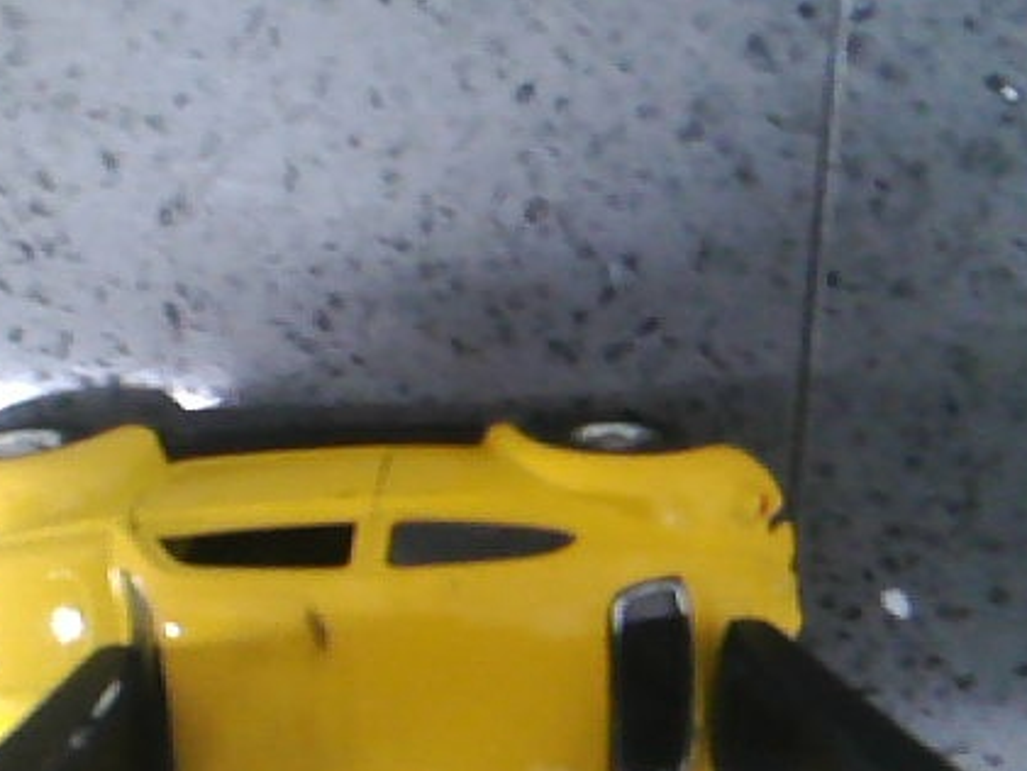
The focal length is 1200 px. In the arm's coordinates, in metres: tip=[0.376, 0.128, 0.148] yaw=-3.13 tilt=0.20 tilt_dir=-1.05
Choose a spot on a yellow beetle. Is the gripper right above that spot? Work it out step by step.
Yellow beetle: at (435, 635)
Going straight down, the gripper lands at: (454, 728)
Gap right in the picture ≈ -0.001 m
Gap up in the picture ≈ 0.011 m
Picture right, in the arm's axes = (cos(yaw), sin(yaw)) = (cos(-3.13), sin(-3.13)) = (-1.000, -0.012)
Picture up, in the arm's axes = (-sin(yaw), cos(yaw)) = (0.012, -1.000)
Move = gap right × picture right + gap up × picture up = -0.001 × (-1.000, -0.012) + 0.011 × (0.012, -1.000) = (0.001, -0.011) m
New position = tip + move = (0.376, 0.128) + (0.001, -0.011) = (0.377, 0.117) m
Length of the move = √(0.001² + (-0.011)²) = 0.011 m
Lined up (within 0.02 m)? 0.011 < 0.02, so yes
